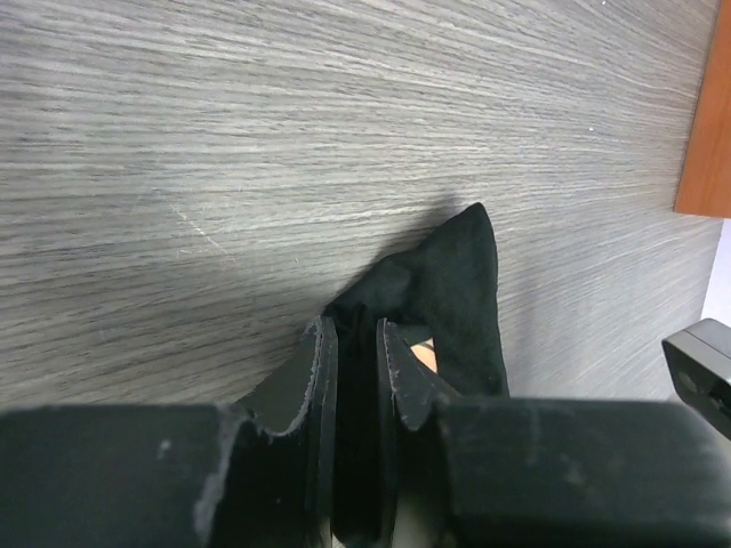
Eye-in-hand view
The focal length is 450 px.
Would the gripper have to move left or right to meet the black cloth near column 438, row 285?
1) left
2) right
2) right
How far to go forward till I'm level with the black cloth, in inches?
1.2 inches
